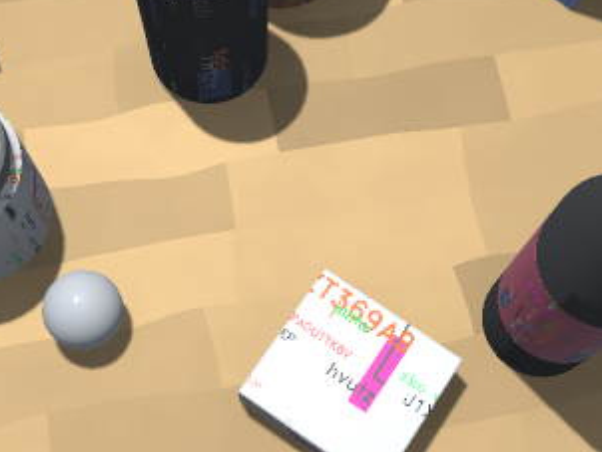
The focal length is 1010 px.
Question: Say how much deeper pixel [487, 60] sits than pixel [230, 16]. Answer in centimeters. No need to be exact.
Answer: 10 centimeters

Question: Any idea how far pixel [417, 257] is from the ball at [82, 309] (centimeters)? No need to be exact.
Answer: 18 centimeters

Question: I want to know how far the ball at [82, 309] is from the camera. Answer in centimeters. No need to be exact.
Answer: 49 centimeters

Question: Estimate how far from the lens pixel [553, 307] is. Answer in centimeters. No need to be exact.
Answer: 42 centimeters

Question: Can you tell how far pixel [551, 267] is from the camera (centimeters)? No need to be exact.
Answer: 40 centimeters

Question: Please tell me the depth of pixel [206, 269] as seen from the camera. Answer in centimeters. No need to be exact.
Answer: 54 centimeters

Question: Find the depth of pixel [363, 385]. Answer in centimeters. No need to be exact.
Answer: 49 centimeters

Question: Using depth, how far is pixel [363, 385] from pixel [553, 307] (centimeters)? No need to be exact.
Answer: 11 centimeters

